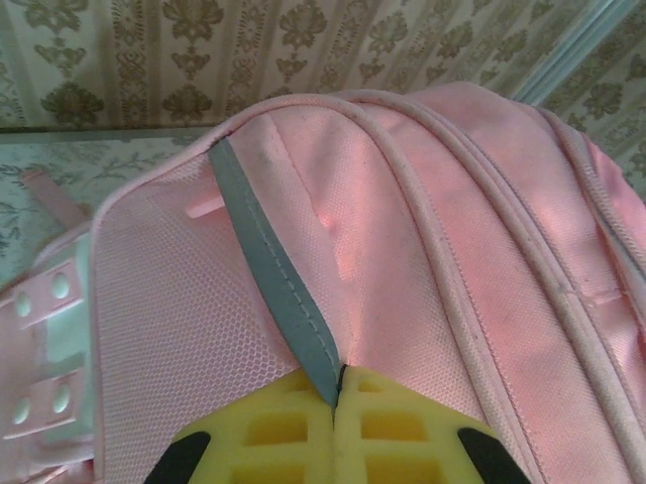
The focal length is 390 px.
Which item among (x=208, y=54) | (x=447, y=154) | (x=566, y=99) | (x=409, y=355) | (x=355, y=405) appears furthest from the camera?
(x=566, y=99)

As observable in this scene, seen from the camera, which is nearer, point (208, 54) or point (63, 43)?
point (63, 43)

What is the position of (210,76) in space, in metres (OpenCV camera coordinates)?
(-0.159, -0.228, 0.535)

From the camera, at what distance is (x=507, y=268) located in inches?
5.96

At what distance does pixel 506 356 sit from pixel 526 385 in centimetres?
1.2

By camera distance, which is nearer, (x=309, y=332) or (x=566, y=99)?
(x=309, y=332)

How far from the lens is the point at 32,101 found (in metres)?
0.47

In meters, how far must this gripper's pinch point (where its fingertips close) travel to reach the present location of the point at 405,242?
0.06

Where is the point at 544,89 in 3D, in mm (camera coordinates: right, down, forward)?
(461, -325, 824)

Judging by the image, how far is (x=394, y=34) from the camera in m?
0.59

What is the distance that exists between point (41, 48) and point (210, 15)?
7.35 inches

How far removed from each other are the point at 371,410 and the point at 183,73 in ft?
1.80

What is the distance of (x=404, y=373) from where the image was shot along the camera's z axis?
0.12 meters

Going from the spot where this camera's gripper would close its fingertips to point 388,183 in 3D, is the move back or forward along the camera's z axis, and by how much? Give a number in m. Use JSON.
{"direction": "forward", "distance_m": 0.052}

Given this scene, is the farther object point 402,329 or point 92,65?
point 92,65

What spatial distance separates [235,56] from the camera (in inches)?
20.65

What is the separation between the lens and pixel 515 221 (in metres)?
0.15

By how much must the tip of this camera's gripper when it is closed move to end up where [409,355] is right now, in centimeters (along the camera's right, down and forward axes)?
(2.4, 0.1, 2.8)

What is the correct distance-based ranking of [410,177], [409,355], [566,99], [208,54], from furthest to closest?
[566,99]
[208,54]
[410,177]
[409,355]

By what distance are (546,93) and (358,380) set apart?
3.092 feet

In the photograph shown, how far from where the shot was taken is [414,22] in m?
0.59

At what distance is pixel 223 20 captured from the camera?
0.47 meters

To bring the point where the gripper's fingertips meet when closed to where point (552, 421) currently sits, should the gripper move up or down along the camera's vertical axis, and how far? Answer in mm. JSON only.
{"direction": "down", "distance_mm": 26}

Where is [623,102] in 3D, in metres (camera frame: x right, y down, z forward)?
(0.544, -0.257, 0.713)

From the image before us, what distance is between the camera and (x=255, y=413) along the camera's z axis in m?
0.07

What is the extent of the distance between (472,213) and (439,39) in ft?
1.93

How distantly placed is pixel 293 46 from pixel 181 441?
1.871 ft
